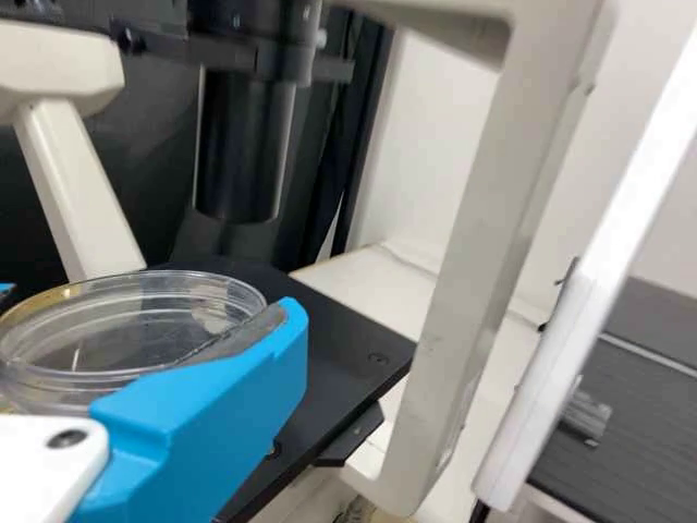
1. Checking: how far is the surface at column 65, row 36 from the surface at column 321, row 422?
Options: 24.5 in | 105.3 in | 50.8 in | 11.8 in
11.8 in
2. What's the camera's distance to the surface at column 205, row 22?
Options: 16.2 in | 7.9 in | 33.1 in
7.9 in
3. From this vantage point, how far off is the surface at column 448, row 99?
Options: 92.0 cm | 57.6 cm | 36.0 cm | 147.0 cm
92.0 cm
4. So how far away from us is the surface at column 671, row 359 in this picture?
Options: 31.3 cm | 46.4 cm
46.4 cm
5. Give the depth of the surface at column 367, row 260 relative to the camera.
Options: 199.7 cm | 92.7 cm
92.7 cm
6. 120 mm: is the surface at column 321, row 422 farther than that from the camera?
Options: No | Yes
Yes
